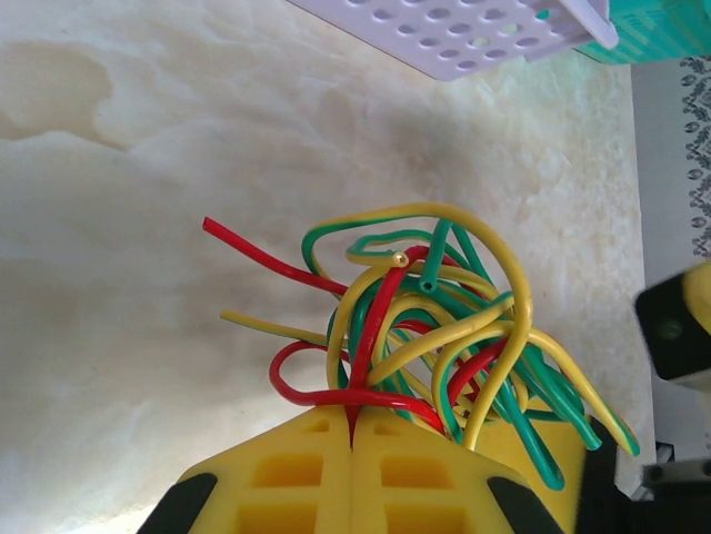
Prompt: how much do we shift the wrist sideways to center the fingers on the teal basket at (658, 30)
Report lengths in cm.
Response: 22.0 cm right

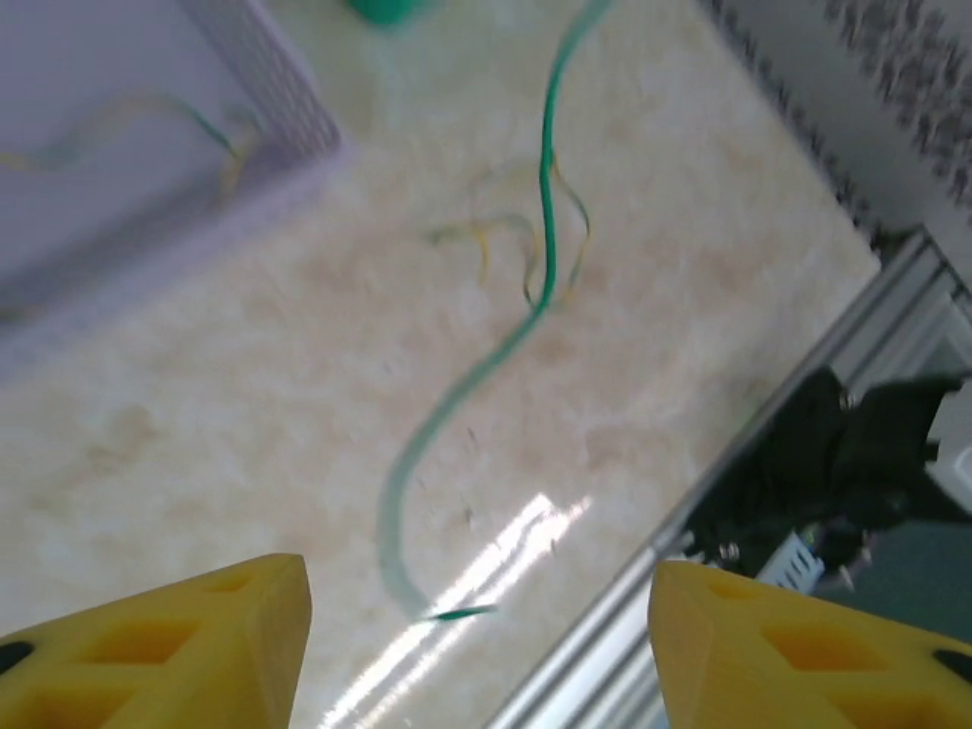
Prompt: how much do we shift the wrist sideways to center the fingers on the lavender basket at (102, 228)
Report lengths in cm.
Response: 22.3 cm left

